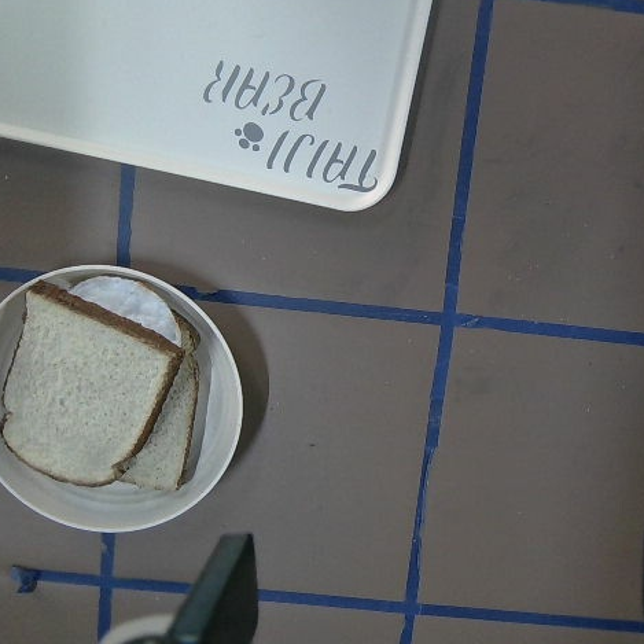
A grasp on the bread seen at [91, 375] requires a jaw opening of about 11 cm.
